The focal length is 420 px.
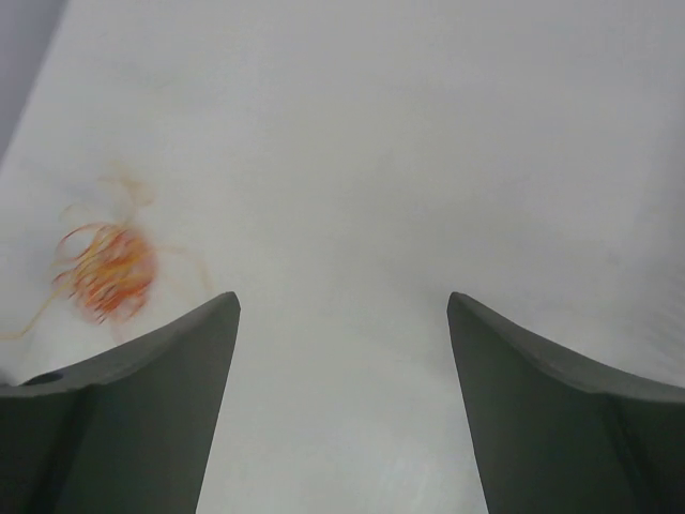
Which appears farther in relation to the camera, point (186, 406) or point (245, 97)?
point (245, 97)

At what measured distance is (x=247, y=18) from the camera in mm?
526

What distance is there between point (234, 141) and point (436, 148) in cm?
24.5

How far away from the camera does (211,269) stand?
1.620 ft

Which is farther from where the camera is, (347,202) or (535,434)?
(347,202)

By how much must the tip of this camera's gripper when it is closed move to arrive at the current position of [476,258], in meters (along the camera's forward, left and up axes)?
(0.236, -0.122, 0.022)

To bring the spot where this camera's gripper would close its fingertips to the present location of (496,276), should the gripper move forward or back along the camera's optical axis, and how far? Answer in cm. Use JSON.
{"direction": "forward", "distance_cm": 22.8}

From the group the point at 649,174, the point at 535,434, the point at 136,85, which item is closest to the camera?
the point at 535,434

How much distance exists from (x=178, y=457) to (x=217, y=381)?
0.031m

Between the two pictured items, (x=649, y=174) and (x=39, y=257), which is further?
(x=39, y=257)

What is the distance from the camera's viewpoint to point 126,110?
0.580 m

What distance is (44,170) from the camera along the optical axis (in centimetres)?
61.7

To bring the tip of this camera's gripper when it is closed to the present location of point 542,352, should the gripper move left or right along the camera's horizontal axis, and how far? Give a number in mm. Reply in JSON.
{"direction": "right", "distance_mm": 46}

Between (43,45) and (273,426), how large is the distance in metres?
0.736

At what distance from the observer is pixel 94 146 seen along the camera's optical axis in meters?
0.591

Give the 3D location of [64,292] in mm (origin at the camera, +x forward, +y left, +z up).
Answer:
(559, 383, -40)

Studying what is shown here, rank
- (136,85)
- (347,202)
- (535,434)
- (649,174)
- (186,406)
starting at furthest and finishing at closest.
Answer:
1. (136,85)
2. (347,202)
3. (649,174)
4. (186,406)
5. (535,434)

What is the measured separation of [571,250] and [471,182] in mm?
106

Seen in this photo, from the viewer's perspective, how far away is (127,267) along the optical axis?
532mm

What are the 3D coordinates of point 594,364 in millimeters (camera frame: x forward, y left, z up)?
(91, -55, -22)

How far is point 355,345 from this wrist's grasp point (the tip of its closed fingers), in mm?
282

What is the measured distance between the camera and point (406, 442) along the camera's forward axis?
39.2 centimetres

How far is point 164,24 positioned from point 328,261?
0.435 meters

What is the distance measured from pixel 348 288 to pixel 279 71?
27.5cm

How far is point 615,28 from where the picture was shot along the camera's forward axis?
1.209 ft

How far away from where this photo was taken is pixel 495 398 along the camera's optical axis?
0.107 m

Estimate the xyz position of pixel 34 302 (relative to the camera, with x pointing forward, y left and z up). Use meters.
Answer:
(0.574, 0.436, -0.054)
